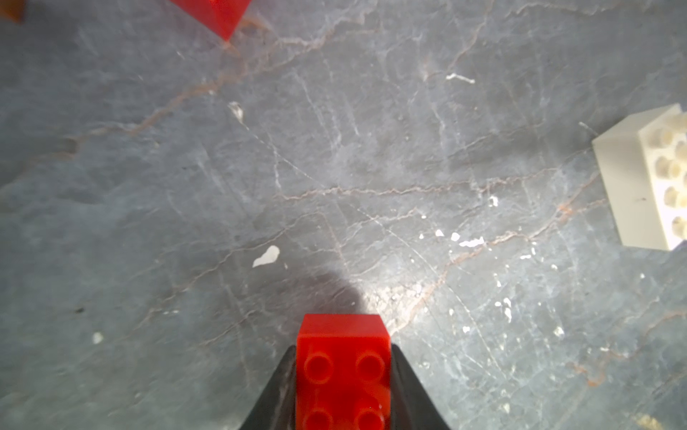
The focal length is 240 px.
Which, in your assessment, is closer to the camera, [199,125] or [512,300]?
[199,125]

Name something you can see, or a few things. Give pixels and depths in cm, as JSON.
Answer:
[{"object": "small red four-stud brick", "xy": [344, 371], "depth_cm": 7.7}]

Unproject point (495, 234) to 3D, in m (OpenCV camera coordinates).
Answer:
(0.080, 0.008, 0.123)

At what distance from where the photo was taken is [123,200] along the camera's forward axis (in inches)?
3.37

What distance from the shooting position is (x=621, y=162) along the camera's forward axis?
0.418 feet

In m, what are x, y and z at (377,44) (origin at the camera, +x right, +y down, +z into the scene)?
(0.016, -0.070, 0.103)

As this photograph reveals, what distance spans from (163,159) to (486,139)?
141mm

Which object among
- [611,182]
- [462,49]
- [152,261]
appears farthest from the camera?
[611,182]

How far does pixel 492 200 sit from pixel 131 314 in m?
0.163

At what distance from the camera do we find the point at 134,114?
85 mm

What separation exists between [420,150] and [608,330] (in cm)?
16.0

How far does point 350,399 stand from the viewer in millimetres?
76

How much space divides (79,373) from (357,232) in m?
0.113

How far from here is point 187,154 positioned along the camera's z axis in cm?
8.9

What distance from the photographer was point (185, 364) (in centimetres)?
9.3

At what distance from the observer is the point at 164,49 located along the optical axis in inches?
3.37

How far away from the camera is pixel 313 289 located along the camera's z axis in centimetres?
10.3
